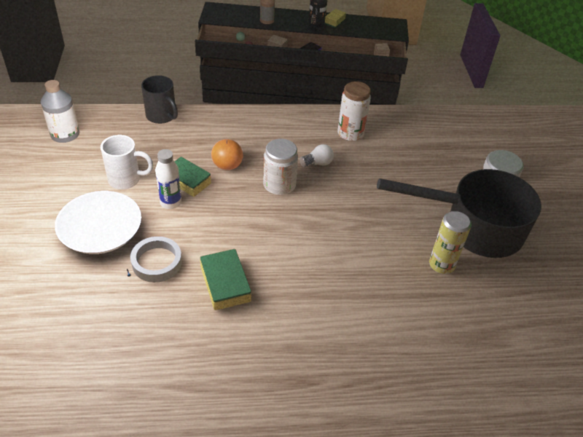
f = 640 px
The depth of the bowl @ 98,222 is 1.3m.
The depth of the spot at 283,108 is 1.6m.
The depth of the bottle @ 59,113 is 1.4m.
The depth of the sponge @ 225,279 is 1.2m.
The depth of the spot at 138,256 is 1.3m.
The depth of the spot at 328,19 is 2.8m.
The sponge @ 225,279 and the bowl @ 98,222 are 0.3m apart.
